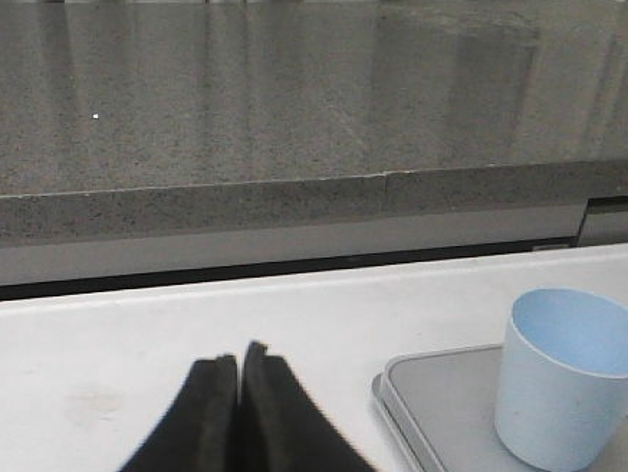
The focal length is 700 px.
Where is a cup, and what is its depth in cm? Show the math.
Pixel: (579, 354)
Edge pixels: (547, 469), (596, 295)
Size in the image = √((596 − 547)² + (469 − 295)²) = 181 px
Physical size ≈ 10.0 cm
Distance from the camera = focal length × physical size / size in the image = 700 × 10.0 / 181 = 38.7 cm
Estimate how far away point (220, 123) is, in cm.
66.2
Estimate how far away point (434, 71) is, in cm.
82.6
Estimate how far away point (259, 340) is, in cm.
54.3
